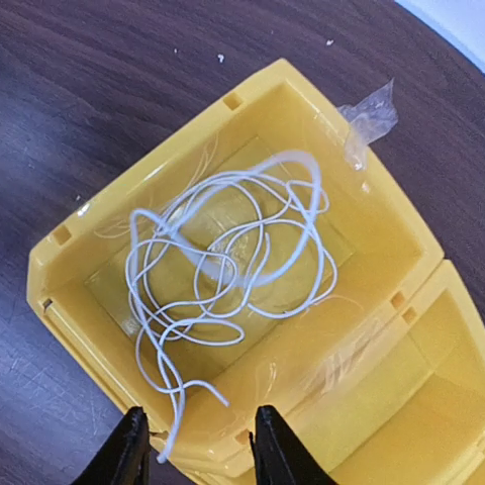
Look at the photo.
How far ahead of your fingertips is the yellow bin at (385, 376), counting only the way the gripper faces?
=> around 8.5 cm
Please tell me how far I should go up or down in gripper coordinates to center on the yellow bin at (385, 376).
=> down 8.2 cm
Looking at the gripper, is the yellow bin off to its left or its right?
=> right
